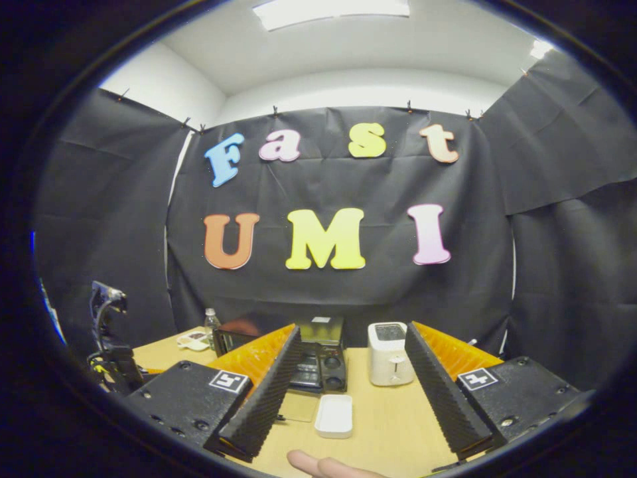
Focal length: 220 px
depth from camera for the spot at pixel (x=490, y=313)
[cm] 72.3 centimeters.
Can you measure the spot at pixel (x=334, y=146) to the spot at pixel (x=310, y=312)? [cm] 92.9 centimeters.
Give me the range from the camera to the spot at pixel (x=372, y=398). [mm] 392 millimeters.
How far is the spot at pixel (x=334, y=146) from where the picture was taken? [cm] 101.3 centimeters.
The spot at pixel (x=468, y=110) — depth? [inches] 35.3 inches.
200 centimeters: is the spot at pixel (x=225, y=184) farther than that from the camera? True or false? False.
